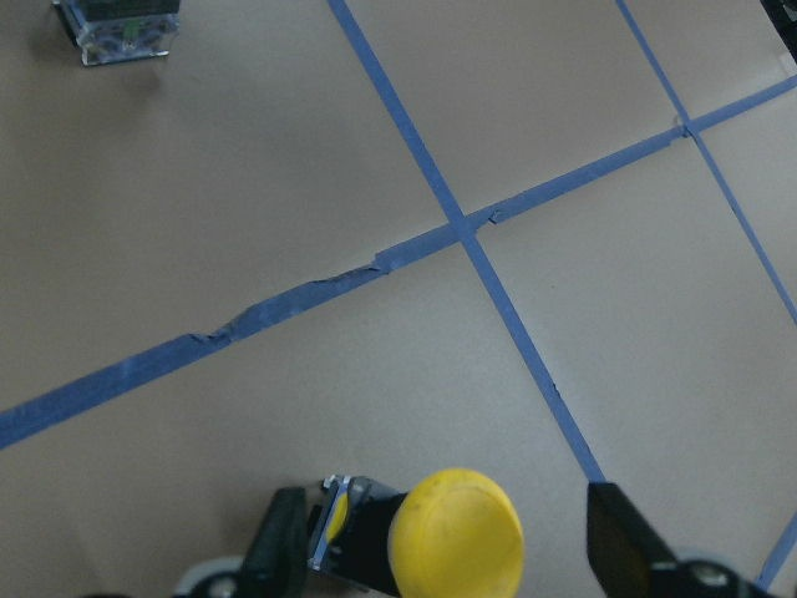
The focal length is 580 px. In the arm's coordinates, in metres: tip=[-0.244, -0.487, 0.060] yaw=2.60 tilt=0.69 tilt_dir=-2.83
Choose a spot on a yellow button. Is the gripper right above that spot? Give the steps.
Yellow button: pixel (456, 537)
Going straight down, the gripper lands at: (443, 507)
Gap right in the picture ≈ -0.008 m (measured in the arm's xy plane; from this camera angle, the point appears right of the landing spot)
Gap up in the picture ≈ -0.007 m
Picture right, in the arm's axes = (cos(yaw), sin(yaw)) = (cos(2.60), sin(2.60)) = (-0.857, 0.516)
Picture up, in the arm's axes = (-sin(yaw), cos(yaw)) = (-0.516, -0.857)
Move = gap right × picture right + gap up × picture up = -0.008 × (-0.857, 0.516) + (-0.007) × (-0.516, -0.857) = (0.010, 0.002) m
New position = tip + move = (-0.244, -0.487) + (0.010, 0.002) = (-0.234, -0.485) m
Distance to move = √(0.010² + 0.002²) = 0.010 m
Lined up (within 0.02 m)? 0.010 < 0.02, so yes
